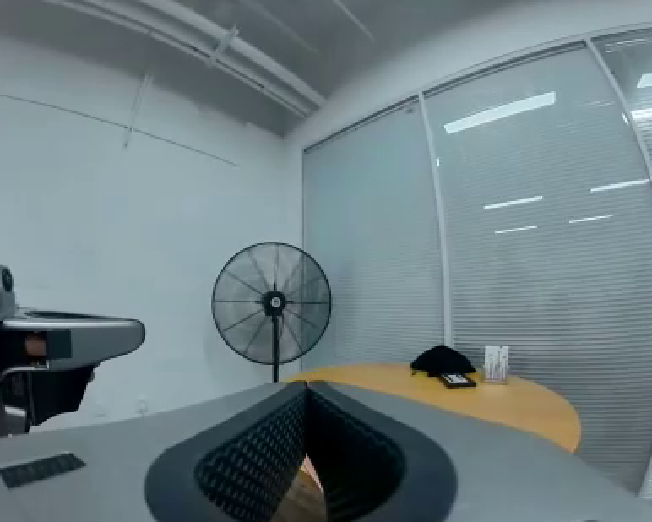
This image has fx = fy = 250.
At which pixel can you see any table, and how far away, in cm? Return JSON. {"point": [510, 407], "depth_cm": 59}
